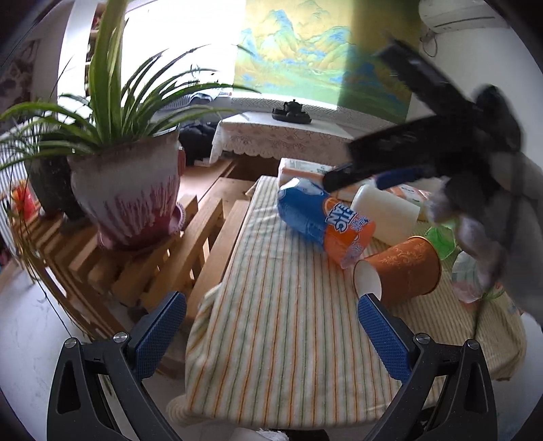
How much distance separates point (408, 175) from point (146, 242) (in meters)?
0.328

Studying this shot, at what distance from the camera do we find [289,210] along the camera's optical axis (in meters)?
0.263

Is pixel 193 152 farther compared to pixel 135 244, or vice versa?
pixel 193 152

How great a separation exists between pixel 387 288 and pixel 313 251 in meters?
0.112

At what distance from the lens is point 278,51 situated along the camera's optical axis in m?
1.168

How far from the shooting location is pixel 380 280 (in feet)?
0.552

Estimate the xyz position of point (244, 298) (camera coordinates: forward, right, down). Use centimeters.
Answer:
(19.6, -2.7, 6.6)

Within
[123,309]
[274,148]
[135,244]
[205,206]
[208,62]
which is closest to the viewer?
[135,244]

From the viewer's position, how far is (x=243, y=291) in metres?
0.202

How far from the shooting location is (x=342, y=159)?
983 mm

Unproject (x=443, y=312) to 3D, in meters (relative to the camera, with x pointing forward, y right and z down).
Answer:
(0.191, 0.226, 0.108)

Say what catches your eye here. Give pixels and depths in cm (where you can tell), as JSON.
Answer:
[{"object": "striped tablecloth", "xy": [272, 356], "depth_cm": 15.1}, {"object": "orange paper cup", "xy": [400, 268], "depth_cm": 17.1}, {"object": "potted plant", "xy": [129, 190], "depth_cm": 17.2}, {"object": "grey sleeve", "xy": [499, 230]}]

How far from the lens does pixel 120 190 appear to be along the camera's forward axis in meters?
0.166

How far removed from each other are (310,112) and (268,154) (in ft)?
2.553

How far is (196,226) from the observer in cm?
31.2

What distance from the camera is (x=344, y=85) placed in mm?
1279

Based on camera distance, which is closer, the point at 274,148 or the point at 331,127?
the point at 274,148

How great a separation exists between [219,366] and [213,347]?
0.71 inches
